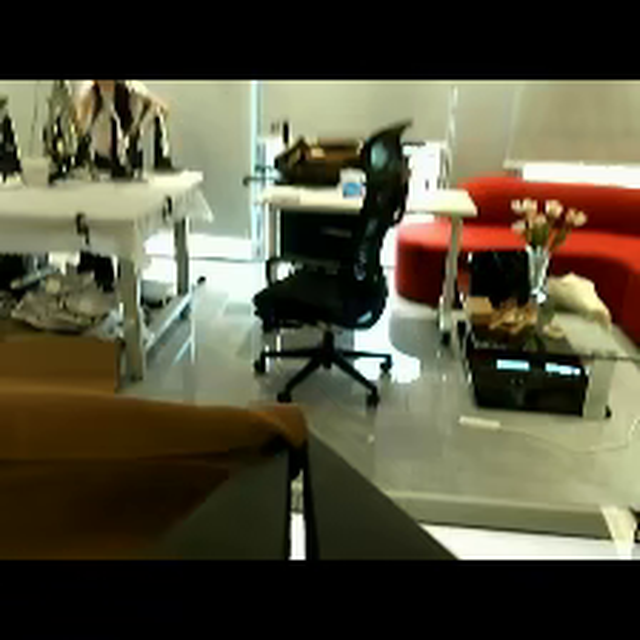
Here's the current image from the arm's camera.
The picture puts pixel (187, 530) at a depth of 11.0 cm.
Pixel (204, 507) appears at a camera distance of 11.9 cm.
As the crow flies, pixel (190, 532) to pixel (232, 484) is 2.1 cm.
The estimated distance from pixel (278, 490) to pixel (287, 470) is 1.1 cm.
